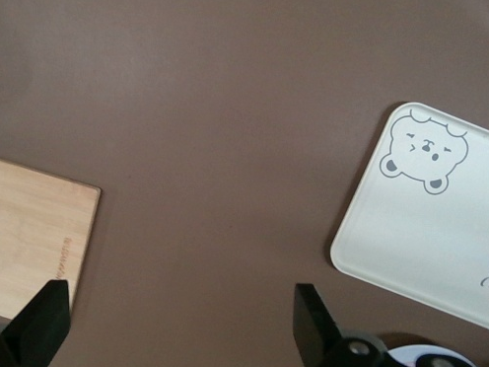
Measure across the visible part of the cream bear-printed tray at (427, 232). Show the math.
Physical size: about 26.9 cm
Edge pixels: (421, 301), (487, 130)
Apparent size = sqrt((487 - 421)^2 + (301 - 130)^2) = 183 px
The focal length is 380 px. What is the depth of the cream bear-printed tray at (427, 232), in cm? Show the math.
Distance = focal length * physical size / apparent size = 380 * 26.9 / 183 = 55.9 cm
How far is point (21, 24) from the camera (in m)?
0.55
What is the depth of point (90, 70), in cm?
55.4
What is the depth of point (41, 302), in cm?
13.2
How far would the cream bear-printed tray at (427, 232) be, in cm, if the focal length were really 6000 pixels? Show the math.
Distance = focal length * physical size / apparent size = 6000 * 26.9 / 183 = 882.0 cm
